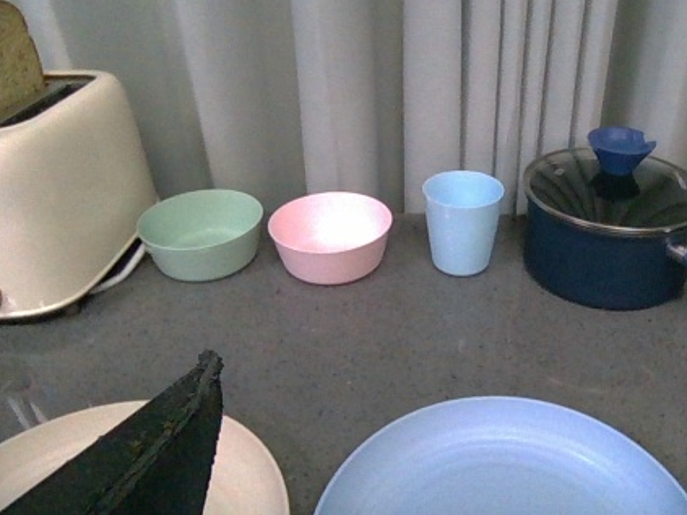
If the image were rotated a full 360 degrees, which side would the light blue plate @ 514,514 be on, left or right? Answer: Right.
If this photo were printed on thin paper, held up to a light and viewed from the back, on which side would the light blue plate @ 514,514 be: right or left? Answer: Left.
